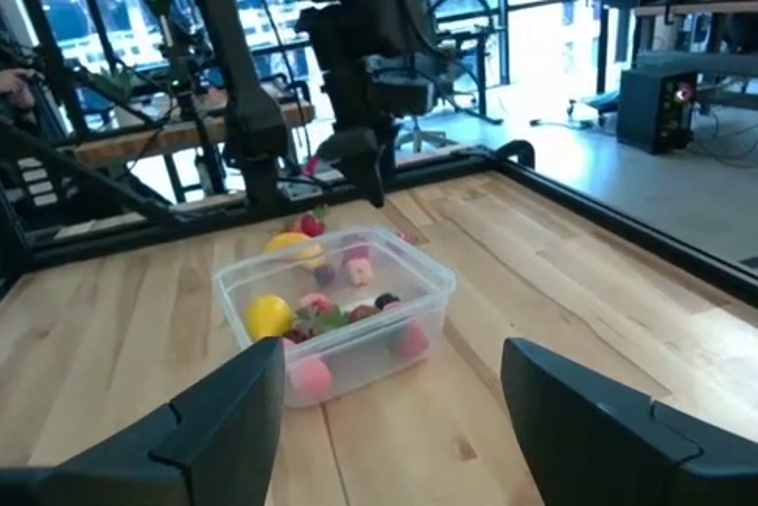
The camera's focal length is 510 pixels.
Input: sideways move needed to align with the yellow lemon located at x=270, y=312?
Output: Left by 8.7 cm
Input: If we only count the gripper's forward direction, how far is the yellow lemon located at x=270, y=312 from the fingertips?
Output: Approximately 29.9 cm
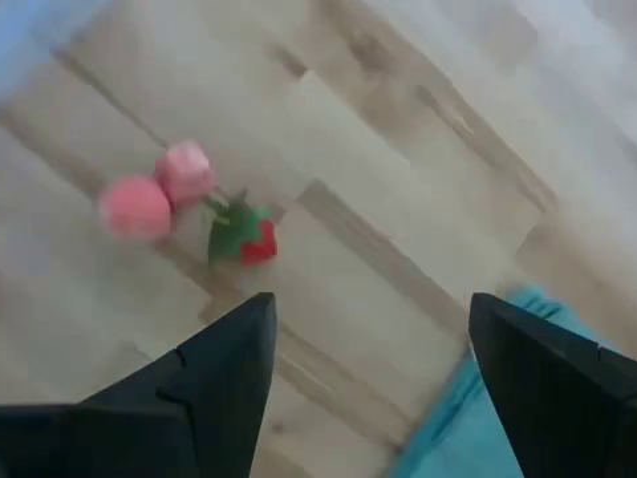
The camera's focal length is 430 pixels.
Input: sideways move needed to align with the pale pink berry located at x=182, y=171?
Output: Left by 8.9 cm
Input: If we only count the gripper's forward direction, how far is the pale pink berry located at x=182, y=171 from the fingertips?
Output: Approximately 11.0 cm
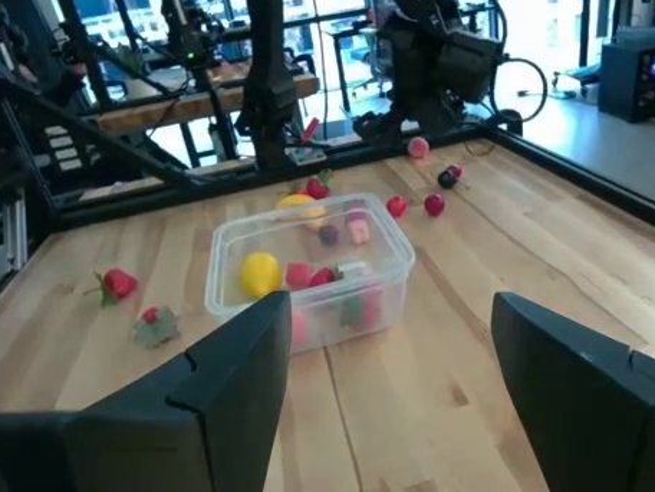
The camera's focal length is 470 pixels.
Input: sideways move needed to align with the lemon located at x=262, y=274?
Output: Left by 10.6 cm
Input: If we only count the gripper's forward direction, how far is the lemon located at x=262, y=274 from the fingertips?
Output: Approximately 31.2 cm
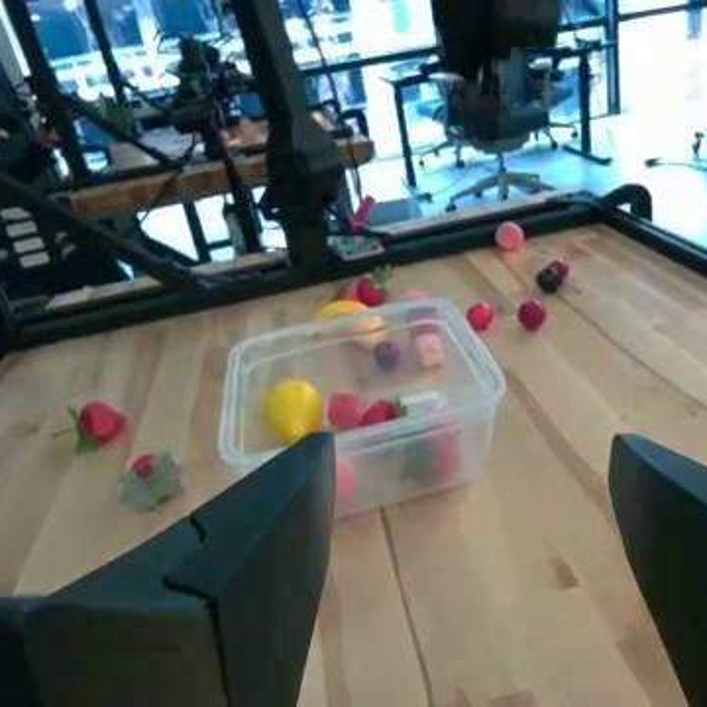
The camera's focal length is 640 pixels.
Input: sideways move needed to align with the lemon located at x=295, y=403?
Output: Left by 10.6 cm
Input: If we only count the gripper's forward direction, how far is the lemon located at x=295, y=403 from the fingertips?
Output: Approximately 31.5 cm
